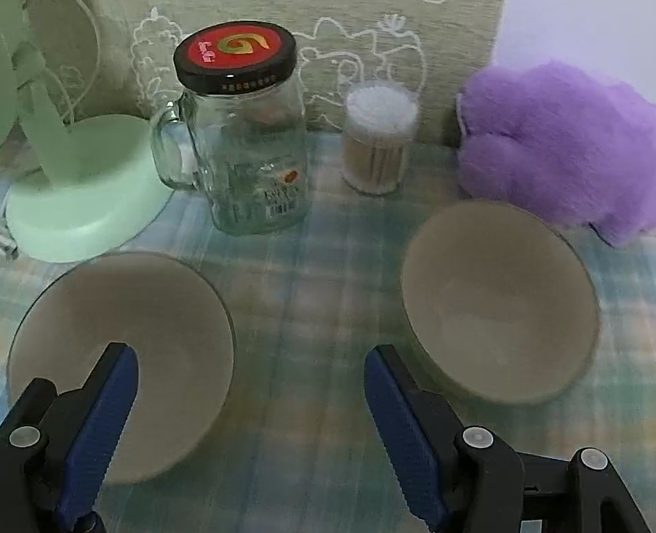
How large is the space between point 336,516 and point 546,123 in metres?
0.302

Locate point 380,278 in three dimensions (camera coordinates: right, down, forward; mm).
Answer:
(37, 8, 298)

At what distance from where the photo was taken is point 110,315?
0.719ft

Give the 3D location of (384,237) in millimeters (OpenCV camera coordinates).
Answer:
(43, -21, 318)

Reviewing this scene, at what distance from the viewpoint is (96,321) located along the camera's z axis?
0.710ft

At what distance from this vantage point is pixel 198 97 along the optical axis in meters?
0.217

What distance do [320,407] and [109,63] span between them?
35.0 centimetres

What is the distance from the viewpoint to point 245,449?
230mm

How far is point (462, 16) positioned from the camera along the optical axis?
283mm

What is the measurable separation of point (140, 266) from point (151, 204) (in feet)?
0.382

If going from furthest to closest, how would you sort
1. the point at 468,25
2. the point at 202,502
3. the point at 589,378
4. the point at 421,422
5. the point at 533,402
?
1. the point at 468,25
2. the point at 589,378
3. the point at 202,502
4. the point at 533,402
5. the point at 421,422

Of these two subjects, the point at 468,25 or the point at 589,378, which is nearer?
the point at 589,378

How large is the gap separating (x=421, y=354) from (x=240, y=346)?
0.120 meters

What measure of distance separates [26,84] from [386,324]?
11.69 inches

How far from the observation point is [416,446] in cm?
8.4

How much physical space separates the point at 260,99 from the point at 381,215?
146 mm

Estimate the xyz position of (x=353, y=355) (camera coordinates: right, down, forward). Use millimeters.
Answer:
(17, 56, 267)

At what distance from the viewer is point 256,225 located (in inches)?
11.89

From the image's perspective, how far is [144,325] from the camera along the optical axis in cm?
22.3

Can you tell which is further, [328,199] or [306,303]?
[328,199]

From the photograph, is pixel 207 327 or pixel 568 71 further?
pixel 568 71

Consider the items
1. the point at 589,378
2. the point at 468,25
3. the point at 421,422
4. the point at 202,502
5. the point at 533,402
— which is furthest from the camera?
the point at 468,25

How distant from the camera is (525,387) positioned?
7.63 inches
